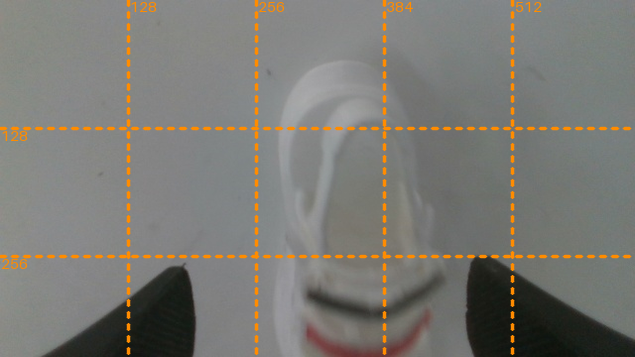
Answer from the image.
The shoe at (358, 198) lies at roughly 0.171 m from the camera.
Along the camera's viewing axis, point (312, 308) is 0.169 m out.
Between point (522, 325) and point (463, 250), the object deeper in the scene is point (463, 250).
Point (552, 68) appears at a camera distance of 0.174 m.
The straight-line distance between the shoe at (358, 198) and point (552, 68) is 0.090 m.
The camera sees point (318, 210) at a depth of 0.173 m.
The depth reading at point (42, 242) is 0.167 m.
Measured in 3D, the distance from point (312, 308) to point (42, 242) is 0.103 m.
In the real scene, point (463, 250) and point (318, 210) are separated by 0.064 m, point to point.
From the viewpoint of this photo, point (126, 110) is 0.162 m away.
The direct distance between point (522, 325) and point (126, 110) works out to 0.142 m.
